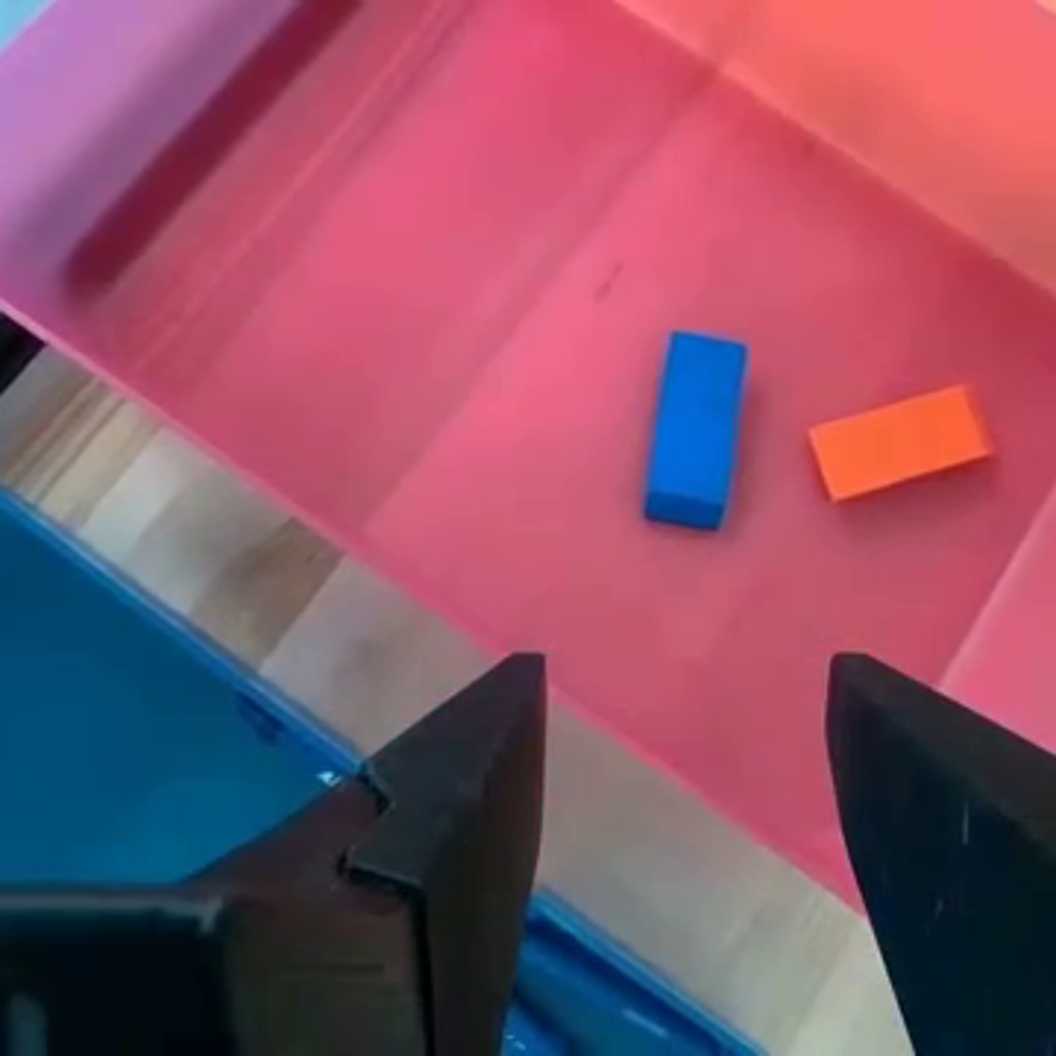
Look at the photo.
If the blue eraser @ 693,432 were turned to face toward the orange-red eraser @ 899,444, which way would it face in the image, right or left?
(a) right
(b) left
a
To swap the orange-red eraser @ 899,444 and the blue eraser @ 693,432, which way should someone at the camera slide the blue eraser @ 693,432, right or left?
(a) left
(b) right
b
